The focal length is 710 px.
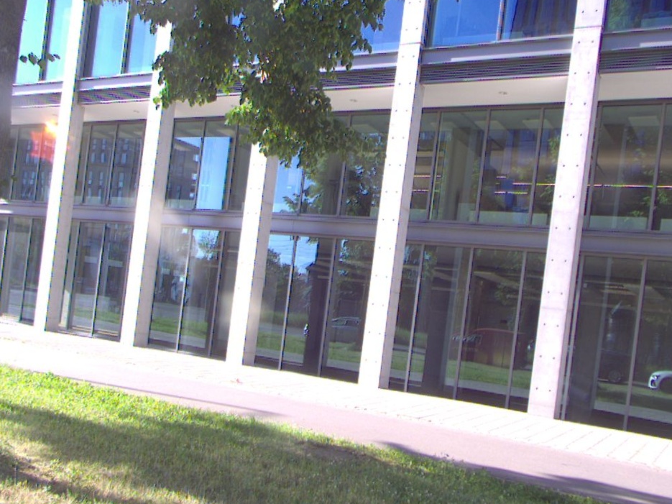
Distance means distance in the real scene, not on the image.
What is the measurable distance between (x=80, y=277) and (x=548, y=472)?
18.6m

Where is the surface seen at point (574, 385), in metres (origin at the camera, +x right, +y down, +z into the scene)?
(5.61, 3.02, 16.61)

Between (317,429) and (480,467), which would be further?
(317,429)

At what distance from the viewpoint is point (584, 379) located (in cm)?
1649

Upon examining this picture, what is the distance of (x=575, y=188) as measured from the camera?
1375cm

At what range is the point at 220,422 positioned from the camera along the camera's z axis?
29.9 ft

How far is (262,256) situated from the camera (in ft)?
57.7

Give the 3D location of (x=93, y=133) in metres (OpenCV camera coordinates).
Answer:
(-8.52, -3.97, 25.28)

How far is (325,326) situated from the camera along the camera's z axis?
1834cm

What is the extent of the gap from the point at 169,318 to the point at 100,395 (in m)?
28.5

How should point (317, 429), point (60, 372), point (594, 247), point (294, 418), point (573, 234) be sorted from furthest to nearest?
point (594, 247) > point (573, 234) > point (60, 372) > point (294, 418) > point (317, 429)

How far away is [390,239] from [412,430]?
228 inches

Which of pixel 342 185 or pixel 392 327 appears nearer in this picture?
pixel 392 327

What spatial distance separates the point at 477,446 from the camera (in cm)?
967

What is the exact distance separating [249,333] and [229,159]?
24.0ft

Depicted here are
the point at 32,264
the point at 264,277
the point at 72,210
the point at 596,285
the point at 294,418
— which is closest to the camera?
the point at 294,418

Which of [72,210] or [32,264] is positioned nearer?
[72,210]

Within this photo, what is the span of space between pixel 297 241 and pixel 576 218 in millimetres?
7925

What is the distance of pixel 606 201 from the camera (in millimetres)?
16849

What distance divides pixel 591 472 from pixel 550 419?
4604mm

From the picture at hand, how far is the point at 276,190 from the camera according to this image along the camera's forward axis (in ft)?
58.9

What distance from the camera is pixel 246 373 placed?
1567 centimetres

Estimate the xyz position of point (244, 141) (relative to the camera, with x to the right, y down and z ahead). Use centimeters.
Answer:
(-98, -111, 762)
